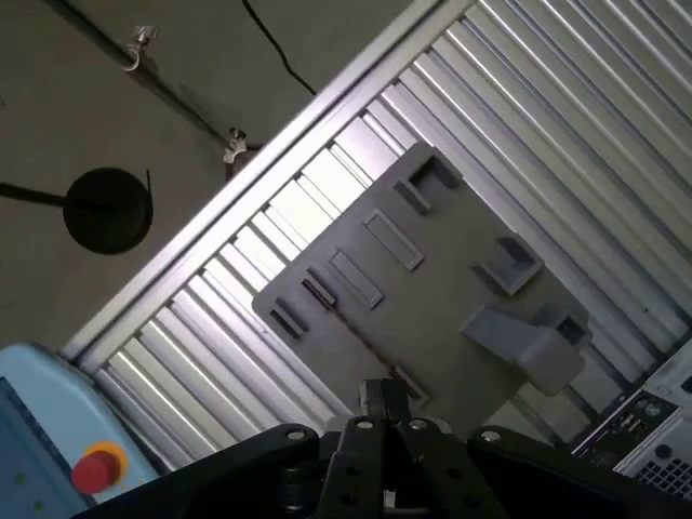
Between the red button seen at (98, 470) and the grey tray seen at (443, 304), the distance is 303 mm.
The distance between the lens and the surface at (69, 460) is 341 mm.
In the real scene, the surface at (346, 129) and the surface at (300, 62) are separated by 900 mm, point to point.
